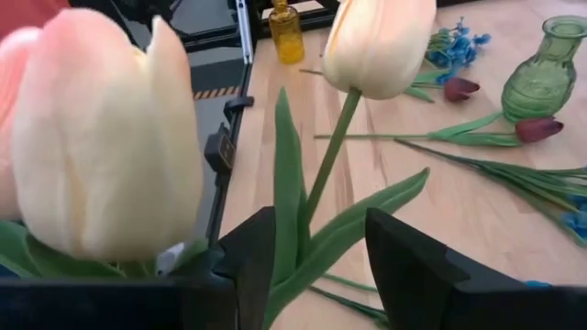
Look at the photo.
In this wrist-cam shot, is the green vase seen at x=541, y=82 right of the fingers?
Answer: yes
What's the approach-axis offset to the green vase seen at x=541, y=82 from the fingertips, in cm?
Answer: Around 29.4 cm to go.
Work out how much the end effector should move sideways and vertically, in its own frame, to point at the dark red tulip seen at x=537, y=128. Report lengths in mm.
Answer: To line the gripper up with the dark red tulip seen at x=537, y=128 in its own frame, it should move 303 mm to the right and 32 mm down.
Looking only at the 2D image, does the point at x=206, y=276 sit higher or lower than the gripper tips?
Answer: In the 2D image, the point at x=206, y=276 appears lower than the gripper tips.
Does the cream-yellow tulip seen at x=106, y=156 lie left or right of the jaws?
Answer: Left!
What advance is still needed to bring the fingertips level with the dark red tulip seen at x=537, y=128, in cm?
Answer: Still 27.9 cm.
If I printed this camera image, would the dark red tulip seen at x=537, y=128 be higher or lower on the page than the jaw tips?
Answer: In the camera image, the dark red tulip seen at x=537, y=128 appears higher than the jaw tips.
